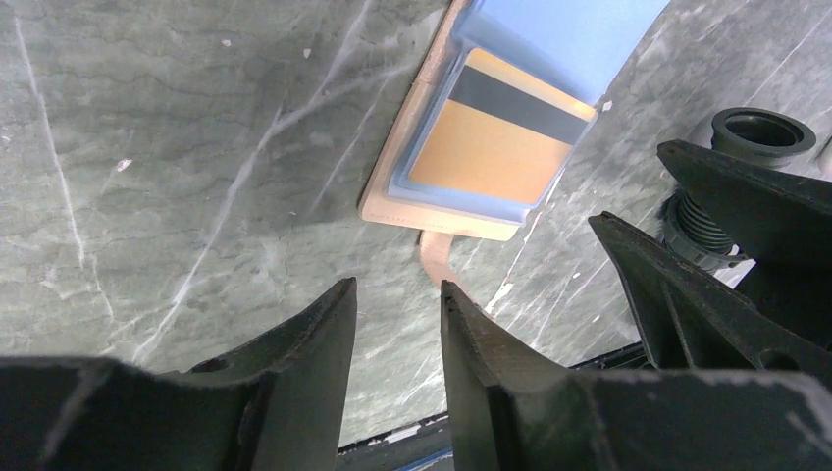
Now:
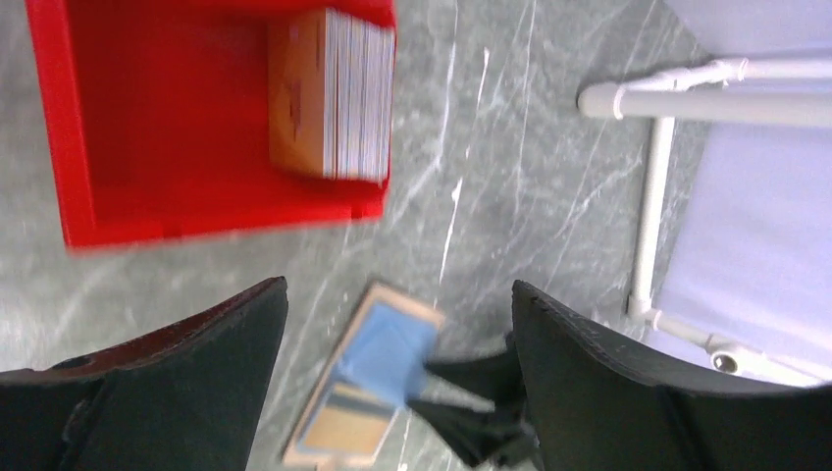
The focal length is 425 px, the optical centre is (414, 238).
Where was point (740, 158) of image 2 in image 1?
out of view
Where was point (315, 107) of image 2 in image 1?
out of view
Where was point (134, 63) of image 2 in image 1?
out of view
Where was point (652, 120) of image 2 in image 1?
out of view
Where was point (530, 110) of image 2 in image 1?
out of view
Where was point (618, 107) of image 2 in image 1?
out of view
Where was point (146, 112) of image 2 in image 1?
out of view
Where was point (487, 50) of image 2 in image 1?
out of view
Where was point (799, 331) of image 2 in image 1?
out of view
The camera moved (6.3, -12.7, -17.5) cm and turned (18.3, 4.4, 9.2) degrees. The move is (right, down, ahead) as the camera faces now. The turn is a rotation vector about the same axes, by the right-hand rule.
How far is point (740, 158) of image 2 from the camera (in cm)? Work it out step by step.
In image 1: out of view, so can't triangulate
Depth by eye ≈ 76.5 cm
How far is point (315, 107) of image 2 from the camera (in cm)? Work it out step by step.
In image 1: out of view, so can't triangulate
Depth by eye ≈ 23.1 cm
